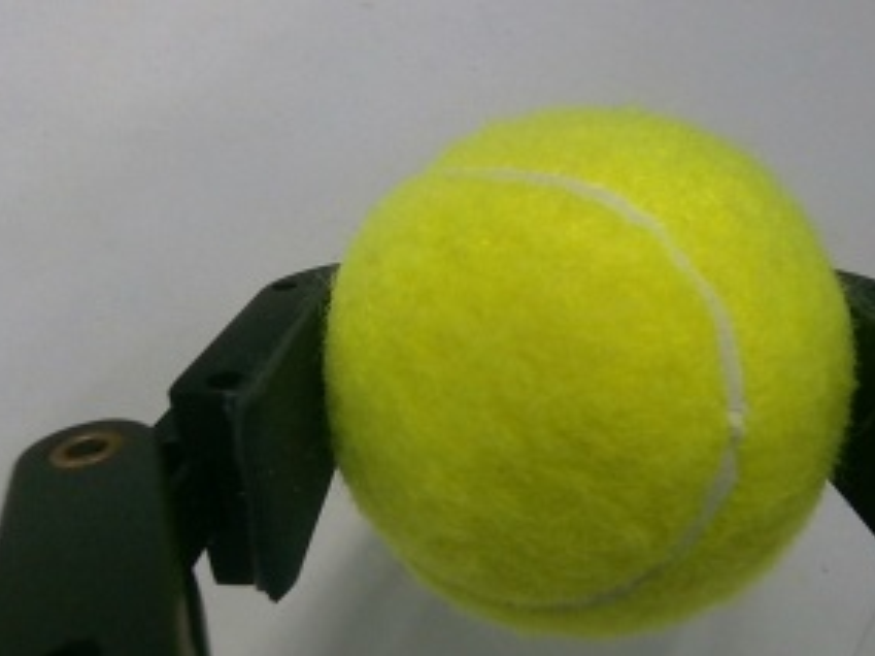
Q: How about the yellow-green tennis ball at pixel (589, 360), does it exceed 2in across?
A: yes
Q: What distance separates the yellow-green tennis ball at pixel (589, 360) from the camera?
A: 2.8in
